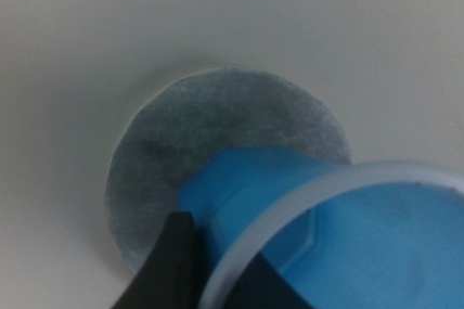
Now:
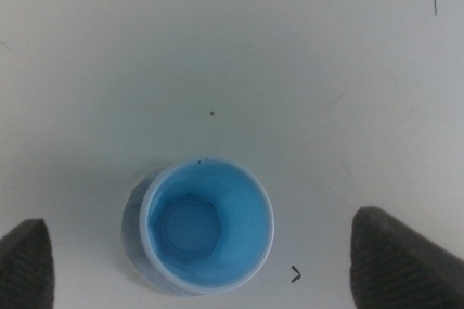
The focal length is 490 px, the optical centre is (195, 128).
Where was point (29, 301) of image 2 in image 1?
on the gripper
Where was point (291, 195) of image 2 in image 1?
[439, 134]
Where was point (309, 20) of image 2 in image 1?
out of view
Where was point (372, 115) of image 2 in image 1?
out of view
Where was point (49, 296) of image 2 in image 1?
on the gripper
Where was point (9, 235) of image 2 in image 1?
on the gripper
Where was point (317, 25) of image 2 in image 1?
out of view
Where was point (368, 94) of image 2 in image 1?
out of view
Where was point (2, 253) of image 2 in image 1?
on the gripper
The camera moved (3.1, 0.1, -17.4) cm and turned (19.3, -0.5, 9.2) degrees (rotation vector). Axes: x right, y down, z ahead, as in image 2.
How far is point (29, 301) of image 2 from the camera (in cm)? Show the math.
Match in image 1: it moves with the camera, so can't triangulate
Depth by eye ≈ 10.3 cm
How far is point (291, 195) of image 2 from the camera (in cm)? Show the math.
Match in image 1: (439, 134)
Lens distortion: small
Without the rotation = (439, 134) rotated by (-19.3, 0.5, -9.2) degrees = (468, 263)
Shift in x = 468 − 291 = 177 px
Pixels from centre = 468 − 195 = 273 px
Depth = (focal length × move right − pixels from centre × move ahead) ÷ shift = (490 × 3.1 − 273 × (-17.4)) ÷ 177 = (1519 − (-4750.2)) ÷ 177 = 6269.2 ÷ 177 = 35.4 cm
